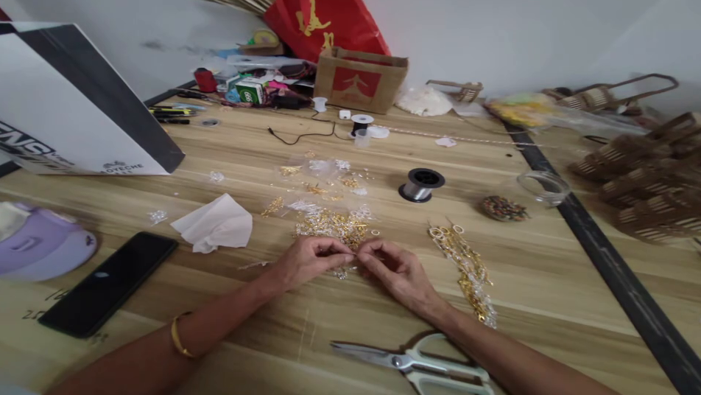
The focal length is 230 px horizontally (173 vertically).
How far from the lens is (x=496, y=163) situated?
629mm

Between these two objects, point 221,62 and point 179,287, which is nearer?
point 179,287

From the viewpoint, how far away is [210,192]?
0.428 meters

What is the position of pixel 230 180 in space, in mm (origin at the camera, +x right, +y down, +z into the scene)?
(-254, -46, 455)

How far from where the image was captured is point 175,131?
22.05 inches

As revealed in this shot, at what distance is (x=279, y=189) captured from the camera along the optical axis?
0.455 metres

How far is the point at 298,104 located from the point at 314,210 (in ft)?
1.710

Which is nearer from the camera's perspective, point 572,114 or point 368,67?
point 368,67

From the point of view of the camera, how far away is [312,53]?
71.2 centimetres

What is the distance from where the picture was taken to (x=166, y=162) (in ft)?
1.432

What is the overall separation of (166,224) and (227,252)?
0.141 metres

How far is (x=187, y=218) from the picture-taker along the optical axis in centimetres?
38.2

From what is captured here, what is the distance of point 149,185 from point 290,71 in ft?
2.184

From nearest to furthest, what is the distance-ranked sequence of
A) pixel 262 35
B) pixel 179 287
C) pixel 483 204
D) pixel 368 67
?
1. pixel 179 287
2. pixel 483 204
3. pixel 368 67
4. pixel 262 35

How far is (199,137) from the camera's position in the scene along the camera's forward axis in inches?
21.62

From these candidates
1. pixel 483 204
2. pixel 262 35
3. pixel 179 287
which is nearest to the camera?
pixel 179 287

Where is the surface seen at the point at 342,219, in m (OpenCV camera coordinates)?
(-0.016, 0.053, 0.428)

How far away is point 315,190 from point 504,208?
13.85 inches

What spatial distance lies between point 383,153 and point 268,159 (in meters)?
0.291

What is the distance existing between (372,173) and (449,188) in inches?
6.72

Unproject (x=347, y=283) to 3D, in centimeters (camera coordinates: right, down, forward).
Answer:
(-0.7, 16.4, 34.9)

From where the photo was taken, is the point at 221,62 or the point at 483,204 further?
the point at 221,62

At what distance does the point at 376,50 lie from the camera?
27.78 inches
